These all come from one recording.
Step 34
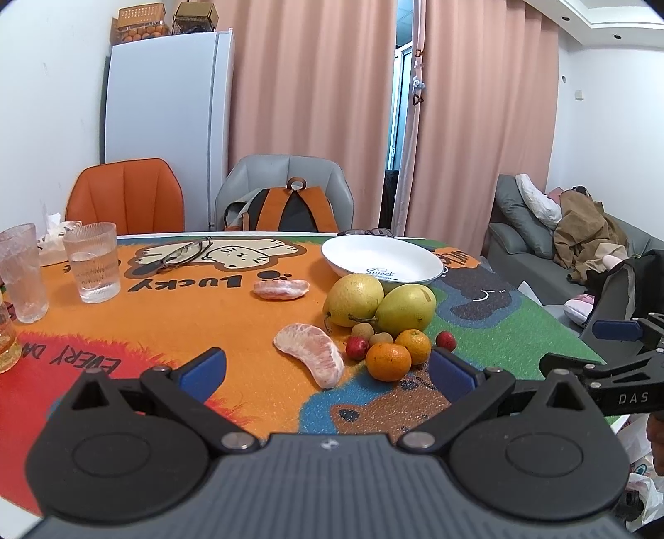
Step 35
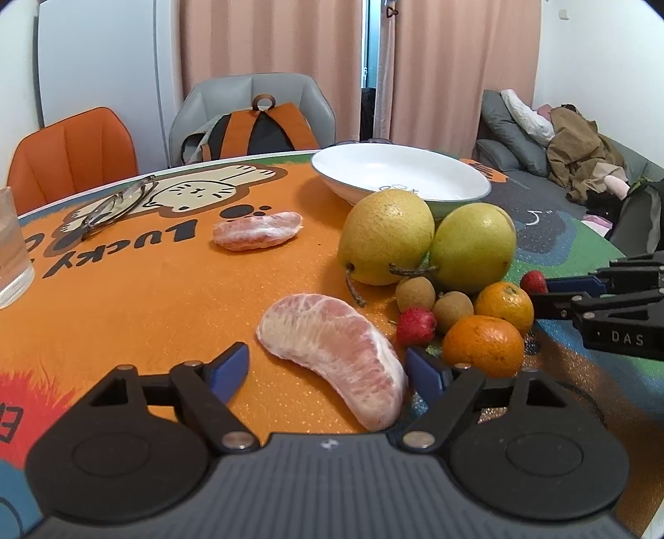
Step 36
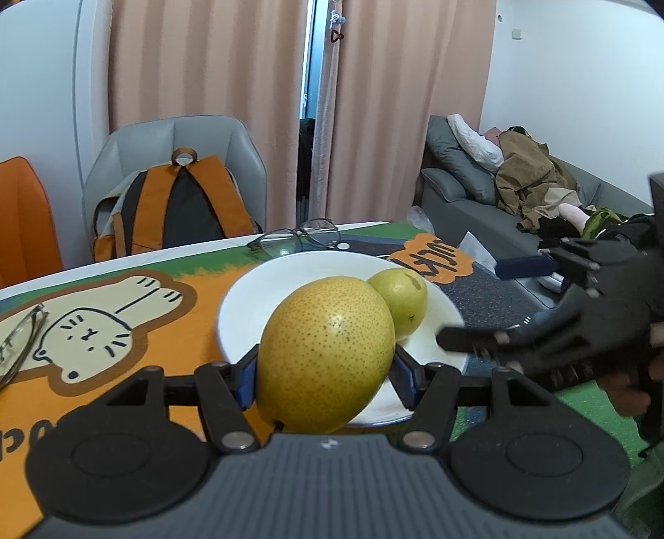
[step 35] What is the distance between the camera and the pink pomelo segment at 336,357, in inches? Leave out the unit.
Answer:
5.7
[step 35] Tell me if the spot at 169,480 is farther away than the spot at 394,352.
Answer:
No.
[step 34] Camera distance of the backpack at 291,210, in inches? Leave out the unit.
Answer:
36.7
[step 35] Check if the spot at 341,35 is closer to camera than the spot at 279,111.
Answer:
No.
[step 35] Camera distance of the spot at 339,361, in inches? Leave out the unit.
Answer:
5.7
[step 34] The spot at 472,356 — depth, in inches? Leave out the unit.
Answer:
12.9
